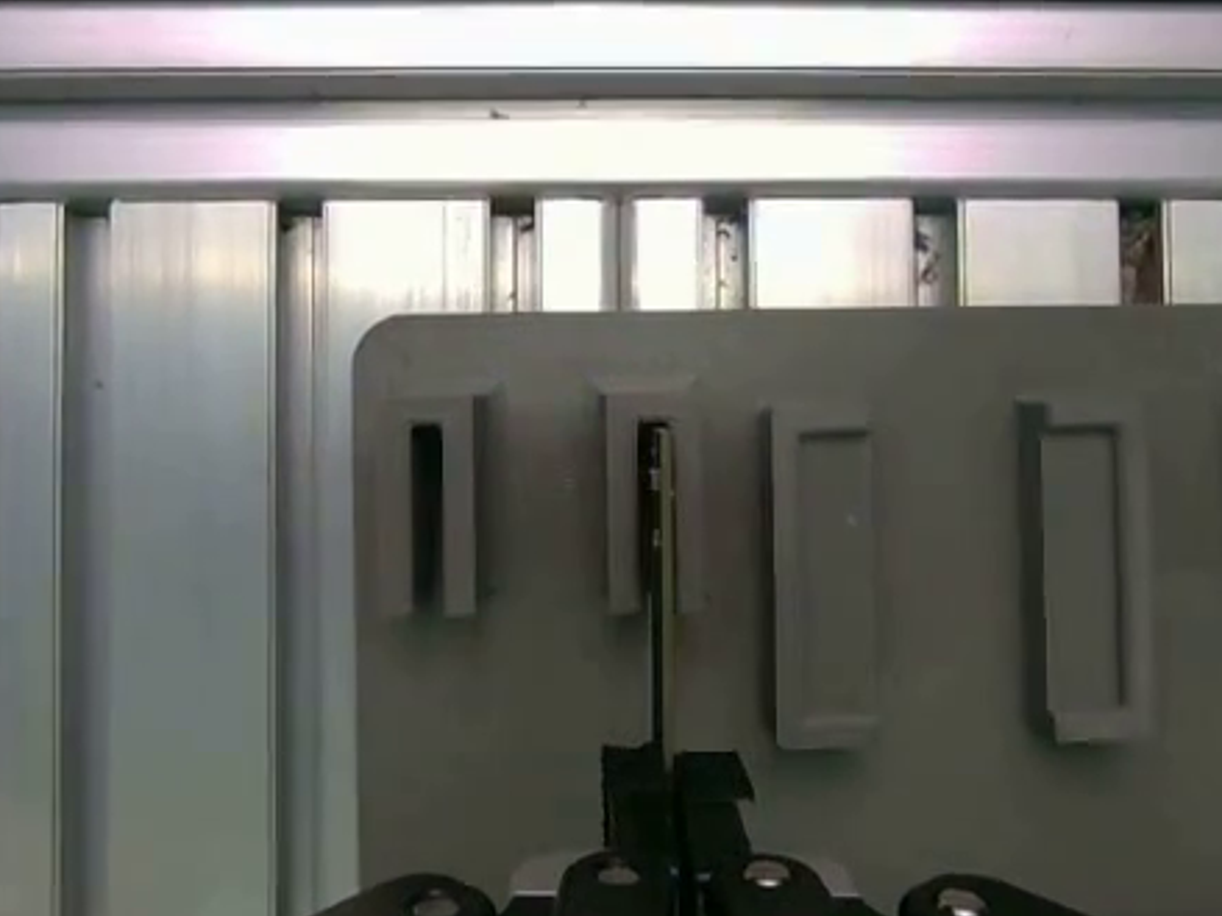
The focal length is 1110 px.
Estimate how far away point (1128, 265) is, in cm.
21.0
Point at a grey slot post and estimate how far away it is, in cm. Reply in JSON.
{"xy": [1084, 469], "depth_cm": 19.1}
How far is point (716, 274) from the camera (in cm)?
20.9
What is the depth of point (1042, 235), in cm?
20.9
